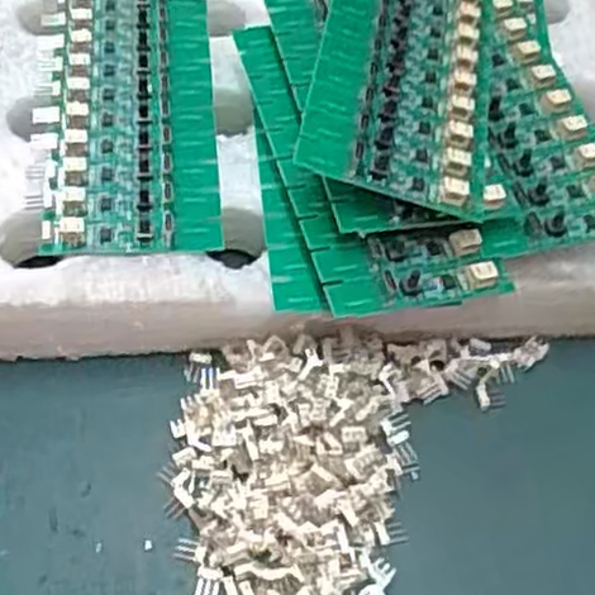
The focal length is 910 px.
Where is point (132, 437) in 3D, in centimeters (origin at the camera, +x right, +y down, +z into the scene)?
(-5.6, 4.8, 30.3)

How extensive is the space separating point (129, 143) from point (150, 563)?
0.498 feet

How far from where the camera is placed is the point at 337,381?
0.31 m

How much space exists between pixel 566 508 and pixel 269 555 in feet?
0.34

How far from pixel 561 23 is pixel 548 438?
187mm

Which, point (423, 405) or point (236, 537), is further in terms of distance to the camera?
point (423, 405)

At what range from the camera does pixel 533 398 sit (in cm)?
32.8

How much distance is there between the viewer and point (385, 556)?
0.28 meters

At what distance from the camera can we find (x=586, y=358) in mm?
340

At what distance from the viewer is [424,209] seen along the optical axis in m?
0.30

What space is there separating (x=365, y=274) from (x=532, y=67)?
0.12 metres

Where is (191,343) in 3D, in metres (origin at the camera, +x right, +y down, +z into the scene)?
(-0.038, 0.017, 0.319)

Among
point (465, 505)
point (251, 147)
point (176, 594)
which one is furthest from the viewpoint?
point (251, 147)

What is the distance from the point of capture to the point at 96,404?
31.2 cm

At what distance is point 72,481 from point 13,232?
0.291 ft

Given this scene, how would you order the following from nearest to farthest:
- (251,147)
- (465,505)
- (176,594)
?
(176,594)
(465,505)
(251,147)

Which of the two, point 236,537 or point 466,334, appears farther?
point 466,334

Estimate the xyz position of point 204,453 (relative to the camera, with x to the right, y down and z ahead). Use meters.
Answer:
(-0.031, 0.052, 0.296)

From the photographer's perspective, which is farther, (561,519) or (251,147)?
(251,147)

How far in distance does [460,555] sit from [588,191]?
0.435 ft

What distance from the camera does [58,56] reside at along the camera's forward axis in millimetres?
359

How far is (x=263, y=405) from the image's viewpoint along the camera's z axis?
30.1 cm

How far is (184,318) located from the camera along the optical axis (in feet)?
1.00
